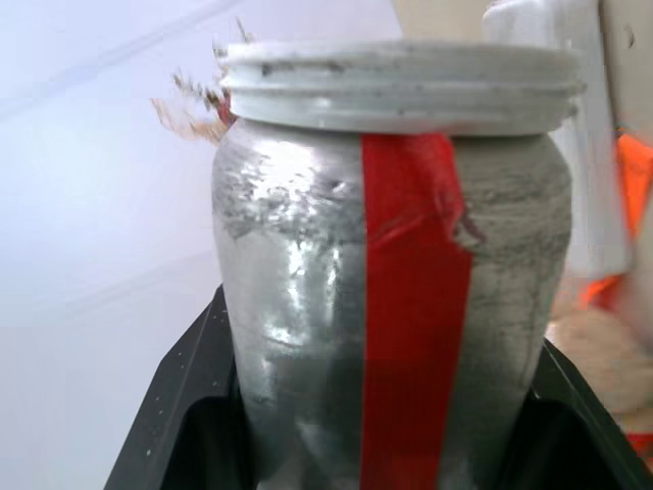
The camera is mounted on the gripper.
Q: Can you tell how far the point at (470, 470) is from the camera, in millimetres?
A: 62 mm.
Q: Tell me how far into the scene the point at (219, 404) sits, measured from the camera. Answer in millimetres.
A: 60 mm.
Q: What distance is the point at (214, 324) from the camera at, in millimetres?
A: 70 mm.
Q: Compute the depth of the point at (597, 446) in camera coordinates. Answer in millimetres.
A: 57 mm.
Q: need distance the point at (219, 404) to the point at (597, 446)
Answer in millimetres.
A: 55 mm.
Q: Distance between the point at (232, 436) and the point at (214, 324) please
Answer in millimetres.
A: 18 mm.
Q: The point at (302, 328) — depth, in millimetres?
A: 54 mm.
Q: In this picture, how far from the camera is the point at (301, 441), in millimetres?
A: 59 mm.
